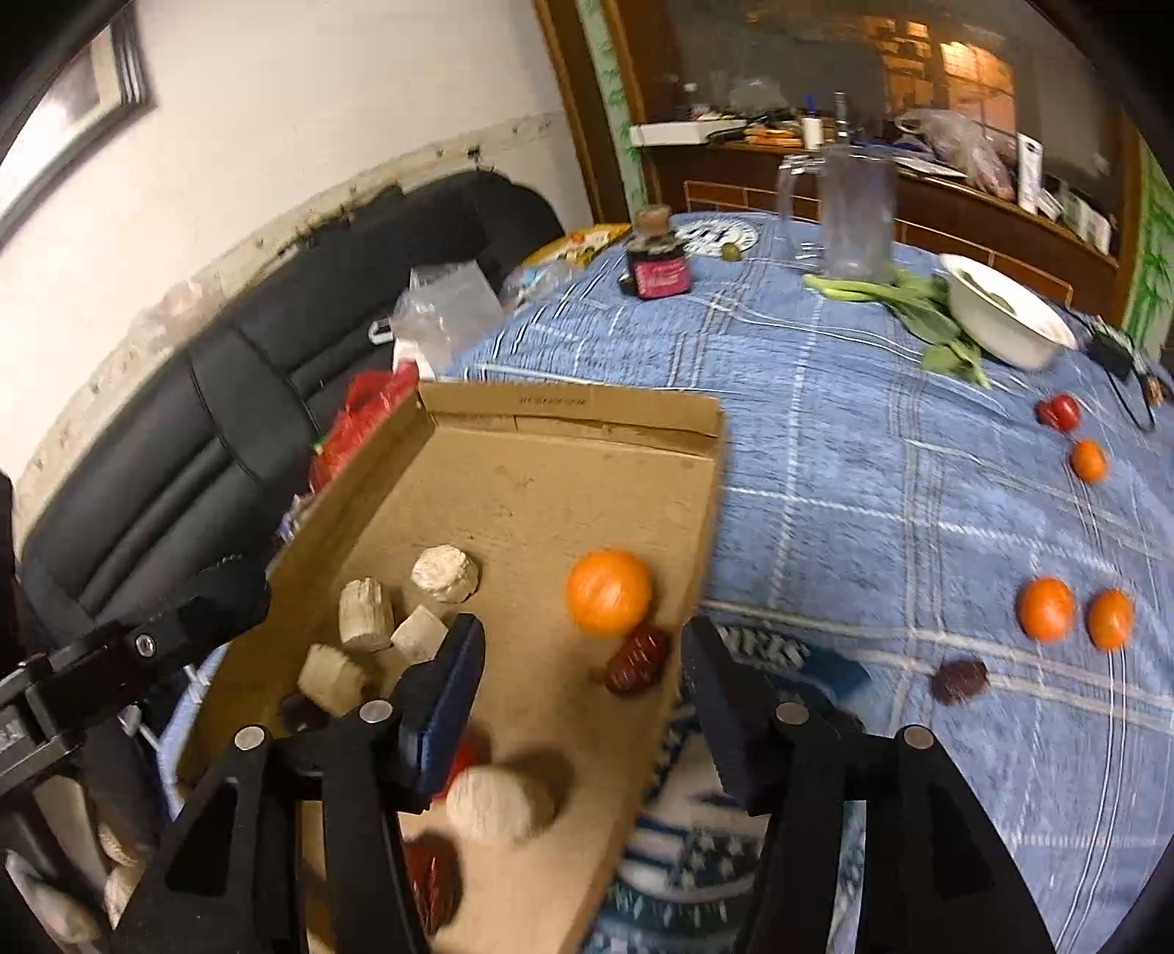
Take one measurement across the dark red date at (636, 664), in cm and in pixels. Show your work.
Actual size ≈ 3.1 cm
Opposite edges: (621, 696), (656, 626)
Size in pixels = √((656 − 621)² + (696 − 626)²) = 78 px
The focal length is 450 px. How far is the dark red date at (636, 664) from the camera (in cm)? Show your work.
Distance from the camera = focal length × actual size / size in pixels = 450 × 3.1 / 78 = 17.9 cm
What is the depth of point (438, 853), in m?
0.130
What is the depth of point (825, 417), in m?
0.246
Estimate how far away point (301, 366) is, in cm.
83.1
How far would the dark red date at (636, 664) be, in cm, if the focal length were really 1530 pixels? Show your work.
Distance from the camera = focal length × actual size / size in pixels = 1530 × 3.1 / 78 = 60.8 cm
